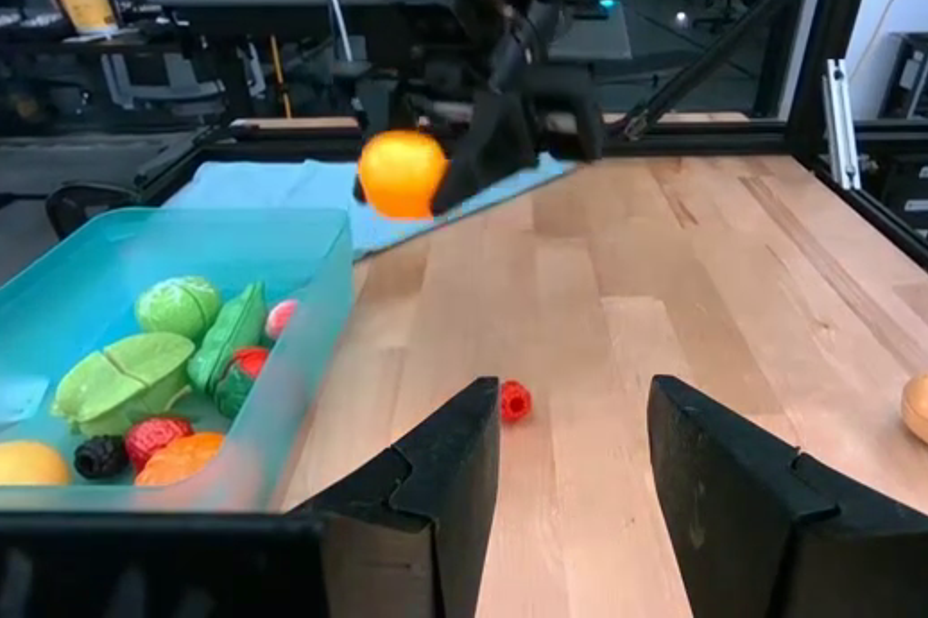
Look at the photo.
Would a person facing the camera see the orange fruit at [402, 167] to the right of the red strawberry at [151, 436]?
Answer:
no
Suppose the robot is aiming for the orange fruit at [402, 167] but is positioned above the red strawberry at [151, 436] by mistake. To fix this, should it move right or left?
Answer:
right
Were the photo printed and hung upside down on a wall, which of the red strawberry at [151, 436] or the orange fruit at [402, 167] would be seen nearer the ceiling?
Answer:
the red strawberry
